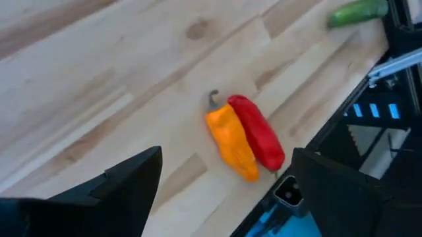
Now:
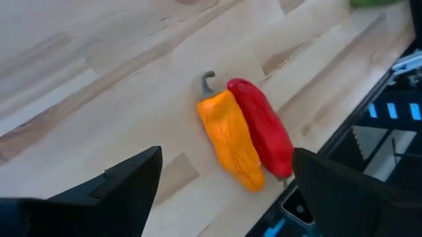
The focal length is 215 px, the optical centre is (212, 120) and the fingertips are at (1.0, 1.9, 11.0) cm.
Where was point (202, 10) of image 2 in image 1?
[207, 42]
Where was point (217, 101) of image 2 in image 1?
[221, 113]
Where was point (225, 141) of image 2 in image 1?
[227, 143]
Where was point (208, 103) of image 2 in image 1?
[214, 115]
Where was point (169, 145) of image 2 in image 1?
[184, 146]
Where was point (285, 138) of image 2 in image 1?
[274, 138]
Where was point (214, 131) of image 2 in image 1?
[219, 135]
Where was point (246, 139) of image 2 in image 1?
[243, 141]
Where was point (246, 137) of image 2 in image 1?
[243, 139]
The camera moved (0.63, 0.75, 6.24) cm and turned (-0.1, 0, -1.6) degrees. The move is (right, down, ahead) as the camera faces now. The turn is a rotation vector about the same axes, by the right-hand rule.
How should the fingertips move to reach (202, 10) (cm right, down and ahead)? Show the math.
In image 1: (207, 42)
Lens distortion: small
Without the rotation = (207, 42) rotated by (0.1, 0, 1.6) degrees = (209, 41)
Disparity in y = 41 - 10 = 31 px
Pixels from centre = 41 - 120 = -79 px
Depth = (focal length * move down - pixels from centre * move ahead) / disparity = (215 * 0.75 - (-79) * 6.24) / 31 = (161.25 - (-492.96)) / 31 = 654.21 / 31 = 21.1 cm
Right of the camera = (x - centre x) * depth / focal length = (202 - 212) * 21.1 / 215 = -1.0 cm
Down from the camera = (y - centre y) * depth / focal length = (10 - 120) * 21.1 / 215 = -10.8 cm
From the fingertips = (right, down, depth) - fingertips = (-1.0, -10.8, 21.1) - (1.0, 1.9, 11.0) = (-2.0, -12.7, 10.1) cm
Between the fingers? no
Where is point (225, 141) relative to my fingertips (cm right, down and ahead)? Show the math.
In image 1: (227, 143)
Lens distortion: small
Without the rotation = (227, 143) rotated by (0.1, 0, 1.6) degrees = (226, 143)
Disparity in y = 143 - 141 = 2 px, too small to triangulate
Depth ≈ 19.5 cm
Right of the camera = (x - centre x) * depth / focal length = (225 - 212) * 19.5 / 215 = 1.2 cm
Down from the camera = (y - centre y) * depth / focal length = (141 - 120) * 19.5 / 215 = 1.9 cm
From the fingertips = (right, down, depth) - fingertips = (1.2, 1.9, 19.5) - (1.0, 1.9, 11.0) = (0.2, 0.0, 8.5) cm
Between the fingers? no
